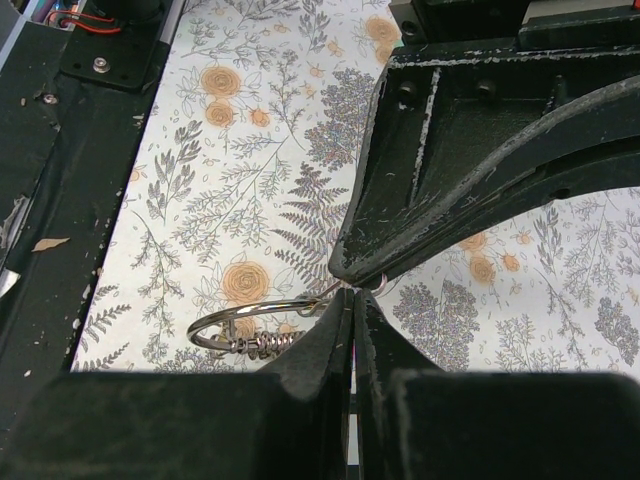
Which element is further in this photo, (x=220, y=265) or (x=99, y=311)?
(x=220, y=265)

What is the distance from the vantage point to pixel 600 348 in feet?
1.421

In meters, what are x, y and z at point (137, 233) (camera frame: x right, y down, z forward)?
(-0.152, -0.005, 0.377)

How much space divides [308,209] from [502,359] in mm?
238

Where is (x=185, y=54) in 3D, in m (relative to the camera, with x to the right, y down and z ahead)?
(-0.137, -0.190, 0.456)

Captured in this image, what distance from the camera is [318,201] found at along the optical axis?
1.397ft

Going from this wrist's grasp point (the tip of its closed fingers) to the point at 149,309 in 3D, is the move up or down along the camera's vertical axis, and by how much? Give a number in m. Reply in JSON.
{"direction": "down", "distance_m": 0.036}

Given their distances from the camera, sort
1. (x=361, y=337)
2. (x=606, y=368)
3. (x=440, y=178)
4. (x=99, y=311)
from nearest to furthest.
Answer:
(x=361, y=337)
(x=440, y=178)
(x=99, y=311)
(x=606, y=368)

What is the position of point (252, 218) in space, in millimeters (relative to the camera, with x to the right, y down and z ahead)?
(-61, -20, 404)

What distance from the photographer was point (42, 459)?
0.103 ft

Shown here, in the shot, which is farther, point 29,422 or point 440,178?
point 440,178

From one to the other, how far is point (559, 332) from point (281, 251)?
11.76 inches

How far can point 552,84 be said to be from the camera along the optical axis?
0.415 ft

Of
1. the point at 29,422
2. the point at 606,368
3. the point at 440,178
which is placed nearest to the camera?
the point at 29,422

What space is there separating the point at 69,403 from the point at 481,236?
462mm

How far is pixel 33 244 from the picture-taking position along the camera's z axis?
0.356 m

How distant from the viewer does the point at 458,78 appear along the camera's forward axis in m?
0.143

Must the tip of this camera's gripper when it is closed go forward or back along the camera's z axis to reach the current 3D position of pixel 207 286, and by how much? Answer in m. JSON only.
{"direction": "forward", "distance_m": 0.224}

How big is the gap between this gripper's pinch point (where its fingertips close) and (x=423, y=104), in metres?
0.076

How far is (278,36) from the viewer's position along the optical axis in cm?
49.3

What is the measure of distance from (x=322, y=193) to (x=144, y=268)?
174 millimetres

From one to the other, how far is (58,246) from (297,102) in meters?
0.260

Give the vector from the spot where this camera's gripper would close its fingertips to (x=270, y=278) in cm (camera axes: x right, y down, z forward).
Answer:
(-5.5, 1.4, 23.8)

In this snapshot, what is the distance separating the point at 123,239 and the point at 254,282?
0.371 feet

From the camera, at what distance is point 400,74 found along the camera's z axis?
0.155m

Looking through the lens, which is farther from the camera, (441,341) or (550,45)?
(441,341)

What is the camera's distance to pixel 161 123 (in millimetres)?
421
